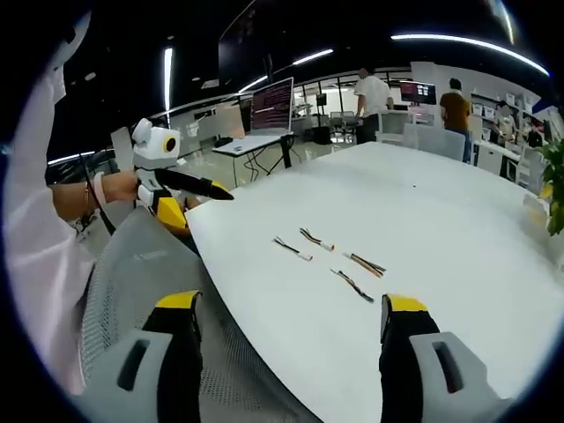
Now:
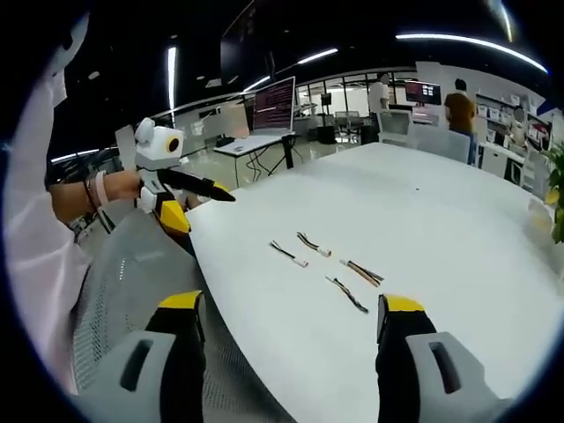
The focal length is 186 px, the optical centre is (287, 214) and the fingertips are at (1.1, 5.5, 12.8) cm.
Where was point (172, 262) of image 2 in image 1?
[175, 260]
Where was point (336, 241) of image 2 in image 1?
[338, 235]
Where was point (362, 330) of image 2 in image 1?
[367, 320]
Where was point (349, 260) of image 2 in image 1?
[352, 253]
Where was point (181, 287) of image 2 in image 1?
[182, 286]
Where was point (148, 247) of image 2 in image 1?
[151, 246]
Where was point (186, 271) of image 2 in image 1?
[189, 269]
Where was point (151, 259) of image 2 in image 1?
[154, 258]
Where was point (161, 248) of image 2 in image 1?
[165, 247]
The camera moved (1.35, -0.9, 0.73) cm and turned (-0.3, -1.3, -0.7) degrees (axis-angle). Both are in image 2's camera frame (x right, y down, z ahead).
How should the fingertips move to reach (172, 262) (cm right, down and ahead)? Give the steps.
Same point in image 1: (175, 260)
Lens distortion: too large to triangulate
Depth by eye ≈ 26.8 cm
Right of the camera ≈ -19.8 cm
Down from the camera ≈ 8.3 cm
Offset = (right, down, depth) - fingertips = (-19.8, 8.3, 26.8) - (1.1, 5.5, 12.8) = (-20.9, 2.8, 14.0) cm
Between the fingers? no
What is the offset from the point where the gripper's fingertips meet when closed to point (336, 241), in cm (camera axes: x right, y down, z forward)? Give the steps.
Same point in image 1: (338, 235)
Lens distortion: small
With the camera's turn undone = (338, 235) rotated by (0.3, 1.3, 0.7) degrees = (342, 235)
Disparity in x = 342 - 336 = 6 px, too small to triangulate
Depth by eye ≈ 34.7 cm
Right of the camera ≈ 9.3 cm
Down from the camera ≈ 5.2 cm
Offset = (right, down, depth) - fingertips = (9.3, 5.2, 34.7) - (1.1, 5.5, 12.8) = (8.2, -0.3, 21.9) cm
Between the fingers? no
